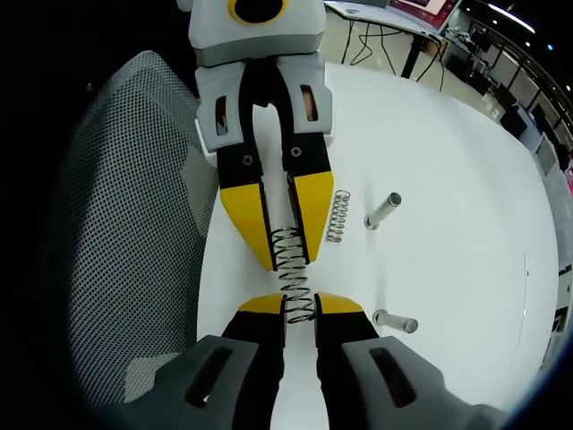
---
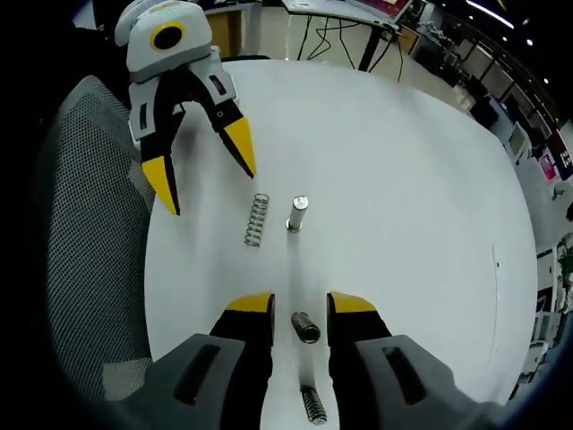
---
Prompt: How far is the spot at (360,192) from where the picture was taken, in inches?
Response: 8.5

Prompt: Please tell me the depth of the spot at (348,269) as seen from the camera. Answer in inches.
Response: 7.1

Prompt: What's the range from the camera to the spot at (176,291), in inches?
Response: 6.1

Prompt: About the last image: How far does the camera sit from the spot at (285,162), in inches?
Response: 8.7

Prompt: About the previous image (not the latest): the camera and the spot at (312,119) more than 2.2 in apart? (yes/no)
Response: Yes.

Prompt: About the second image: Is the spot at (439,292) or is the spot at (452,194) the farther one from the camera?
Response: spot at (452,194)

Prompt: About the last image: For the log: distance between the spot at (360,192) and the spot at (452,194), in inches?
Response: 7.6

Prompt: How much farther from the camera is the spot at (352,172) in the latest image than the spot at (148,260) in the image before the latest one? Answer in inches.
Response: 3.4

